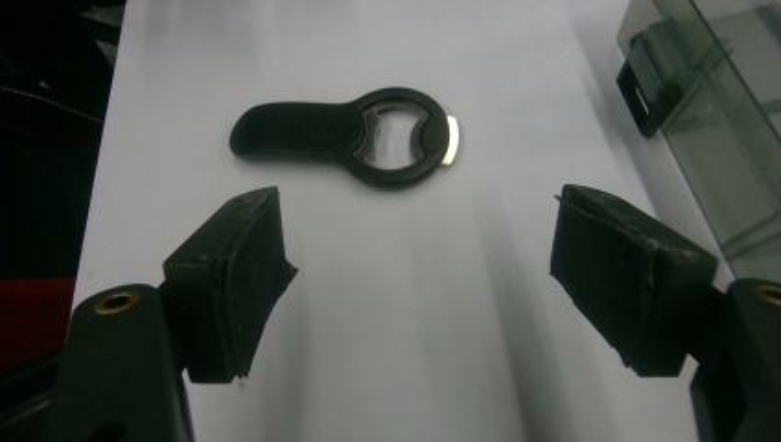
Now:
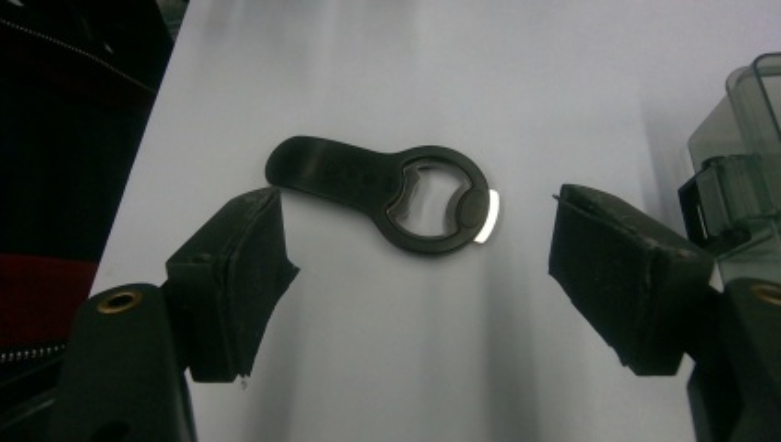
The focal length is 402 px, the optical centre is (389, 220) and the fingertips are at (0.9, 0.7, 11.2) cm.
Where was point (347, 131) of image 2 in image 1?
[303, 92]
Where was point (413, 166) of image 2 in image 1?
[371, 110]
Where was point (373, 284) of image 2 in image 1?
[352, 224]
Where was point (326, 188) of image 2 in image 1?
[292, 146]
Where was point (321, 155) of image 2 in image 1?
[281, 118]
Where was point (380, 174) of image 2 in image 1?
[342, 122]
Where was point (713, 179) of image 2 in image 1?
[642, 53]
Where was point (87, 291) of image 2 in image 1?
[70, 300]
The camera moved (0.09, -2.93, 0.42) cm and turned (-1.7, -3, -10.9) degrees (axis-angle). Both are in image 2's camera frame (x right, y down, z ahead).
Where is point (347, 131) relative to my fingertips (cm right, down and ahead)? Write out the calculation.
In image 1: (303, 92)
Lens distortion: small
Without the rotation = (303, 92) rotated by (1.7, 3, 10.9) degrees = (351, 68)
Disparity in y = 68 - 131 = -63 px
Pixels from centre = 68 - 220 = -152 px
Depth = (focal length * move down - pixels from centre * move ahead) / disparity = (402 * (-2.93) - (-152) * 0.42) / (-63) = (-1177.86 - (-63.84)) / (-63) = -1114.02 / (-63) = 17.7 cm
Right of the camera = (x - centre x) * depth / focal length = (347 - 389) * 17.7 / 402 = -1.8 cm
Down from the camera = (y - centre y) * depth / focal length = (131 - 220) * 17.7 / 402 = -3.9 cm
From the fingertips = (right, down, depth) - fingertips = (-1.8, -3.9, 17.7) - (0.9, 0.7, 11.2) = (-2.7, -4.6, 6.5) cm
Between the fingers? no
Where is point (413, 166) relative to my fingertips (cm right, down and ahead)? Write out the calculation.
In image 1: (371, 110)
Lens distortion: small
Without the rotation = (371, 110) rotated by (1.7, 3, 10.9) degrees = (414, 98)
Disparity in y = 98 - 166 = -68 px
Pixels from centre = 98 - 220 = -122 px
Depth = (focal length * move down - pixels from centre * move ahead) / disparity = (402 * (-2.93) - (-122) * 0.42) / (-68) = (-1177.86 - (-51.24)) / (-68) = -1126.62 / (-68) = 16.6 cm
Right of the camera = (x - centre x) * depth / focal length = (413 - 389) * 16.6 / 402 = 1.0 cm
Down from the camera = (y - centre y) * depth / focal length = (166 - 220) * 16.6 / 402 = -2.2 cm
From the fingertips = (right, down, depth) - fingertips = (1.0, -2.2, 16.6) - (0.9, 0.7, 11.2) = (0.1, -2.9, 5.4) cm
Between the fingers? no
